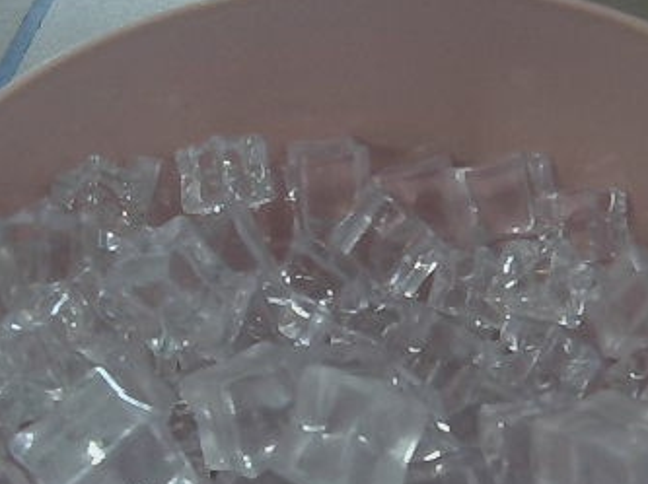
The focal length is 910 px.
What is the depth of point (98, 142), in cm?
24.1
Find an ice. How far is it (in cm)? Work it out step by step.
Location: (224, 170)
Edge pixels: (181, 179), (270, 165)
Size in the image = √((270 − 181)² + (179 − 165)²) = 90 px
Actual size ≈ 2.4 cm
Depth = focal length × actual size / size in the image = 910 × 2.4 / 90 = 24.3 cm
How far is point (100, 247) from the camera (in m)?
0.23
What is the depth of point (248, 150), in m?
0.25
